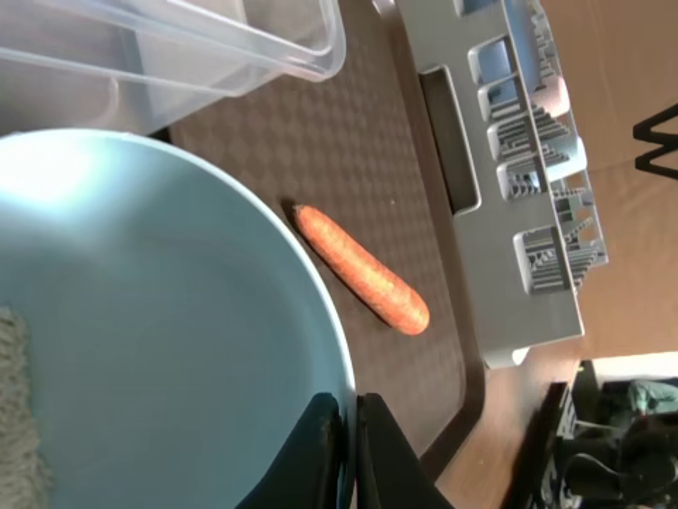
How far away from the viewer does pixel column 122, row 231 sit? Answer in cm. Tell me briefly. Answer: The distance between the lens and pixel column 122, row 231 is 12.4cm.
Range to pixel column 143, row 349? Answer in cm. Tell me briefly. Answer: The z-distance from the camera to pixel column 143, row 349 is 13.3cm.
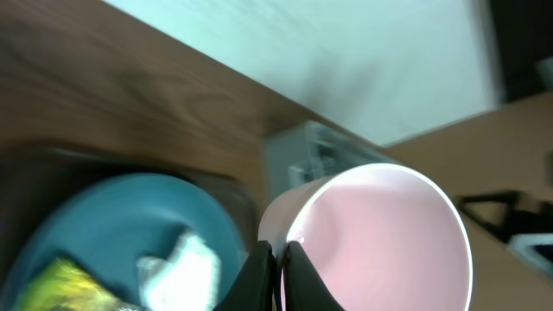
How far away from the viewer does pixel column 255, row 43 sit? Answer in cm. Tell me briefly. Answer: The distance between the lens and pixel column 255, row 43 is 45.1cm.
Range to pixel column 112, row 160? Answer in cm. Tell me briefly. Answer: The z-distance from the camera to pixel column 112, row 160 is 29.5cm.
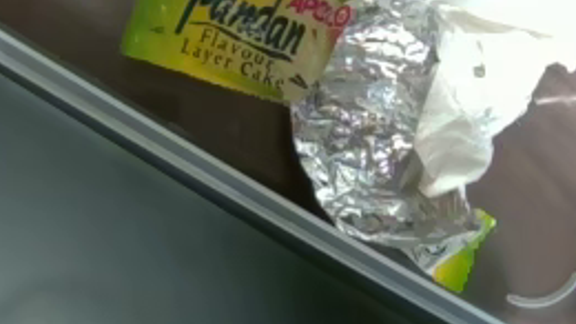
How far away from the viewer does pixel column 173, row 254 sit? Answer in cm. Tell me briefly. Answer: The distance between the lens and pixel column 173, row 254 is 24.8cm.
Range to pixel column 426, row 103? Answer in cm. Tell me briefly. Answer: The z-distance from the camera to pixel column 426, row 103 is 23.8cm.
